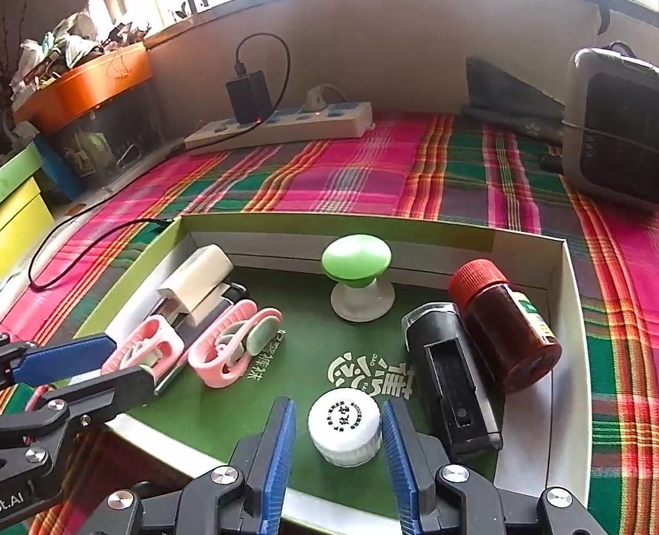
Range to the white bottle cap at x=345, y=432 (inches)?
4.5 inches from the camera.
Looking at this photo, what's the depth of the tray at x=574, y=302 (inches)?
Depth: 4.8 inches.
Is the spot at pixel x=257, y=45 or the black stamp at x=451, y=377 the nearer one?
I'd say the black stamp at x=451, y=377.
Please report the distance between the lens and the brown jar at x=505, y=324. (Unit: inches)
Roughly 5.0 inches from the viewpoint.
Let me know the depth of the spot at pixel x=311, y=368. (Unit: inches)
6.3 inches or so.
Depth reading at the spot at pixel x=406, y=458 (inches)?
The camera is 3.0 inches from the spot at pixel x=406, y=458.
Depth of the spot at pixel x=115, y=385 minus depth of the spot at pixel x=185, y=515 (inches)?
About 2.5 inches.
